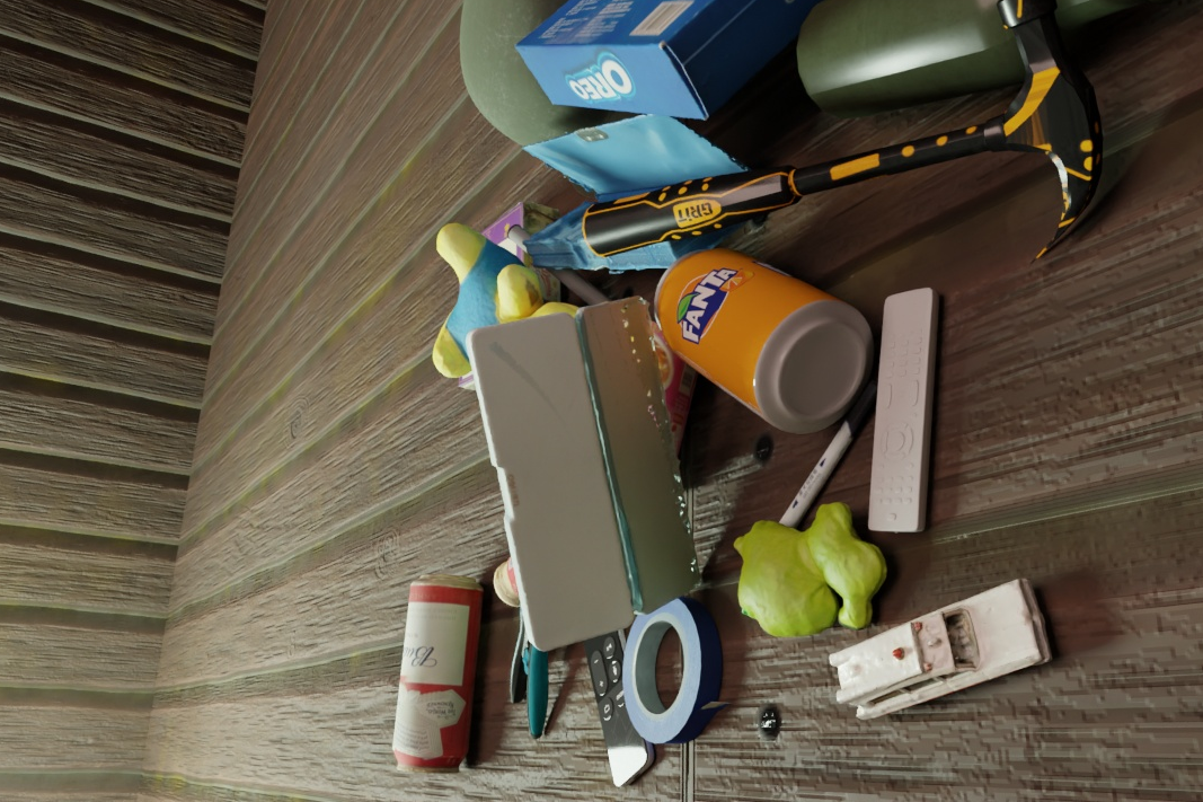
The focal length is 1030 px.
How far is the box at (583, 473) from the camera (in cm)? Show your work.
Edges: (557, 312), (621, 628)
Actual span across the line of sight ≈ 19.8 cm
Apparent span = √((621 - 557)² + (628 - 312)²) = 322 px
Distance = focal length · actual span / apparent span = 1030 · 19.8 / 322 = 63.3 cm
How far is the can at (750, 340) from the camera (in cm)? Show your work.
Edges: (662, 277), (858, 393)
Actual span across the line of sight ≈ 13.7 cm
Apparent span = √((858 - 662)² + (393 - 277)²) = 228 px
Distance = focal length · actual span / apparent span = 1030 · 13.7 / 228 = 61.9 cm
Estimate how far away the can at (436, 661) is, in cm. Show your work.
Edges: (446, 575), (428, 771)
Actual span across the line of sight ≈ 17.7 cm
Apparent span = √((446 - 428)² + (771 - 575)²) = 197 px
Distance = focal length · actual span / apparent span = 1030 · 17.7 / 197 = 92.5 cm
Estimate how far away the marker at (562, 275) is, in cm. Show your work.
Edges: (509, 228), (601, 303)
Actual span across the line of sight ≈ 10.1 cm
Apparent span = √((601 - 509)² + (303 - 228)²) = 119 px
Distance = focal length · actual span / apparent span = 1030 · 10.1 / 119 = 87.4 cm
